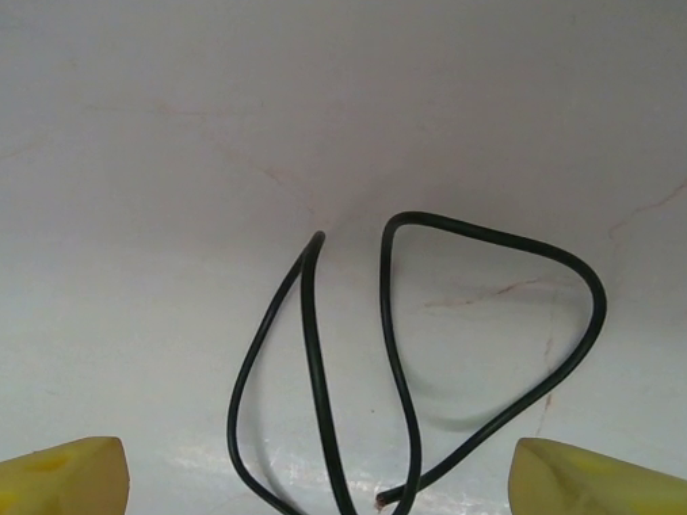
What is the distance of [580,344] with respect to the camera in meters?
0.152

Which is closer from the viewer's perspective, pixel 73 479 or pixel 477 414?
pixel 73 479

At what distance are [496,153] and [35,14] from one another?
0.536ft

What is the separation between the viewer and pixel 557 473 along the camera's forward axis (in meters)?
0.079

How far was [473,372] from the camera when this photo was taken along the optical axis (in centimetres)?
15.9

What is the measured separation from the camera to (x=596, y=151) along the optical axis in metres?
0.149

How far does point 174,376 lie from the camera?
17.9cm

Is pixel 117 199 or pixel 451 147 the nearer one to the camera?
pixel 451 147

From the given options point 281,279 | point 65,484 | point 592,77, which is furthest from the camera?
point 281,279

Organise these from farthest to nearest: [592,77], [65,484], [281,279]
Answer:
[281,279], [592,77], [65,484]

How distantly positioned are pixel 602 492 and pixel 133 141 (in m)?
0.165

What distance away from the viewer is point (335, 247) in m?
0.165

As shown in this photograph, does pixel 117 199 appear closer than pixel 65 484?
No

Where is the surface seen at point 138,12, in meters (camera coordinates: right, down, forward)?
(-0.068, -0.081, 0.174)

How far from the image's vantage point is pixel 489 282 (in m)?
0.157

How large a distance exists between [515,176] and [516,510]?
0.092 m

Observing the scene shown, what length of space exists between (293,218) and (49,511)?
0.113m

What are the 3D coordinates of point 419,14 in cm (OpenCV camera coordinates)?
(2.2, -7.0, 15.7)

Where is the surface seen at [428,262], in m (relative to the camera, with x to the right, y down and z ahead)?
(0.025, 0.001, 0.160)

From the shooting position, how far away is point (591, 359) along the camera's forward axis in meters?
0.152

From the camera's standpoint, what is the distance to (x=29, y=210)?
18.7 cm

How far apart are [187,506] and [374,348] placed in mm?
89

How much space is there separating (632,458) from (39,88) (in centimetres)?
22.4
